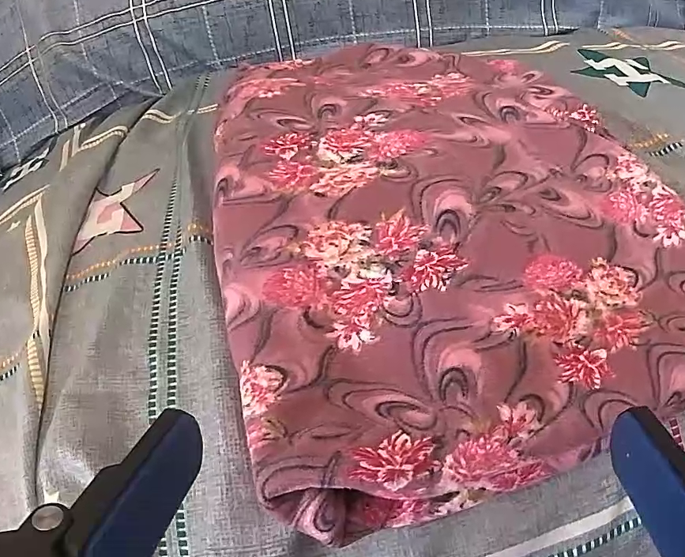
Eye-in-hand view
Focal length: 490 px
quick q: pixel (374, 470) farther from cam than pixel (310, 103)? (yes/no) no
What's the front-to-back distance from pixel (68, 407) to pixel (361, 109), relative to the camera? [centimetres] about 5.6 centimeters
Looking at this photo, what's the depth of pixel (535, 101)? [centimetres] about 25.6 centimeters
What depth would a depth sensor at the camera report for pixel (492, 344)? [centimetres] about 17.4 centimeters
Along the viewing direction, how far away is pixel (581, 427)? [centimetres] about 15.4 centimeters
Estimate, in the real 3D scene, the distance from pixel (68, 407) to pixel (535, 101). [centimetres] about 30.8 centimeters
